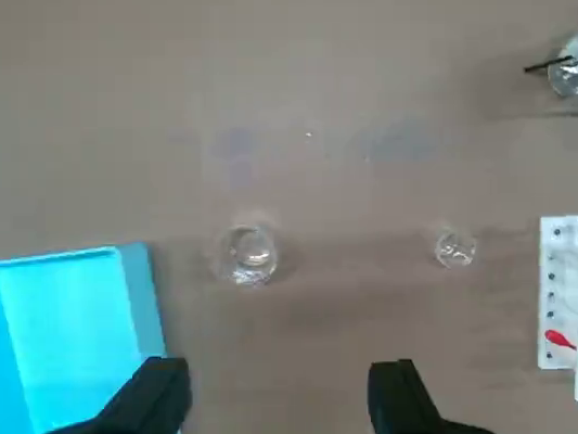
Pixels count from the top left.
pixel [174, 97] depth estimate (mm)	574
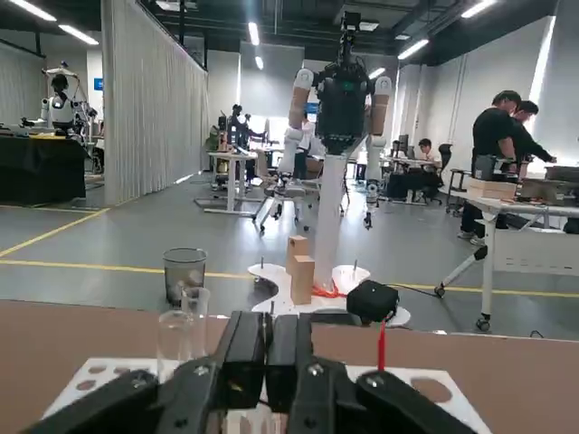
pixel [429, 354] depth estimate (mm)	409
